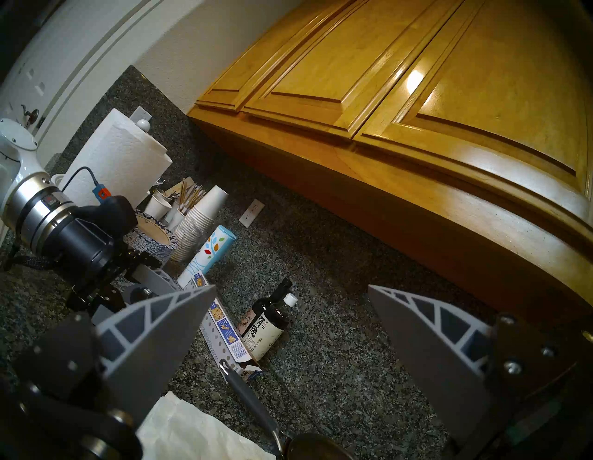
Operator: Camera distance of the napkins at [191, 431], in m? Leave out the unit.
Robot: 0.232
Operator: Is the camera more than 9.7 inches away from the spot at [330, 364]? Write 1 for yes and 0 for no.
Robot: 1
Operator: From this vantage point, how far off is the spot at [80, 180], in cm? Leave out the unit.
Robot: 35.2
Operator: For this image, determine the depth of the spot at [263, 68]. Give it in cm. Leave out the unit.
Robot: 72.0
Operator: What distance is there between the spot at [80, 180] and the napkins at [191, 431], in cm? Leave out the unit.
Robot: 44.8
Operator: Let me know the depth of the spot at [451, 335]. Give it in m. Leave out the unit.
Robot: 0.062
